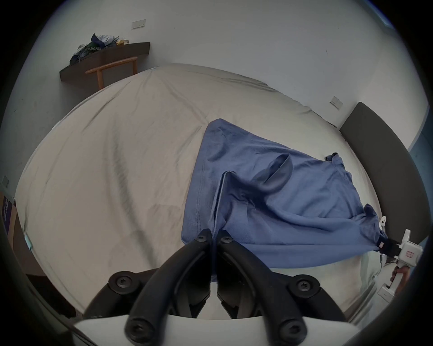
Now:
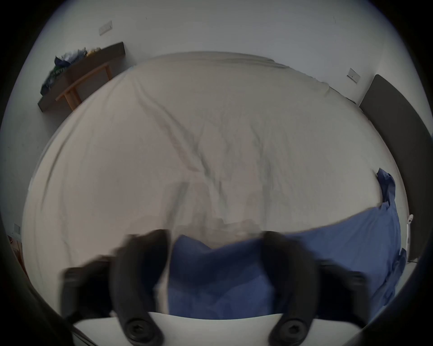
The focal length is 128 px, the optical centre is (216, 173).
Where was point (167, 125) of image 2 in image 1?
[194, 107]
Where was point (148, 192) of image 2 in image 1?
[186, 126]
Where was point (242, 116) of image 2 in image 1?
[233, 112]
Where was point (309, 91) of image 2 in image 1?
[285, 109]
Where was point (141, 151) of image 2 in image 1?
[181, 113]
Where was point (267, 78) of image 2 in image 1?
[255, 97]
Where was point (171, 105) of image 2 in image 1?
[195, 100]
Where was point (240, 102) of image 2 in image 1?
[233, 106]
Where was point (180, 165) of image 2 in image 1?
[202, 121]
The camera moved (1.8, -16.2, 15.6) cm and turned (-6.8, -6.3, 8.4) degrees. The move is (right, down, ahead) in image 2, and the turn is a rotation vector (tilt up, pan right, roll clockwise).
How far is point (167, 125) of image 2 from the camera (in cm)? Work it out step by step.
In image 1: (194, 107)
Lens distortion: too large to triangulate
Depth by eye: about 19.1 cm
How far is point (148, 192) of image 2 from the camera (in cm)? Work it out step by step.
In image 1: (186, 126)
Lens distortion: too large to triangulate
Depth by eye: about 13.4 cm
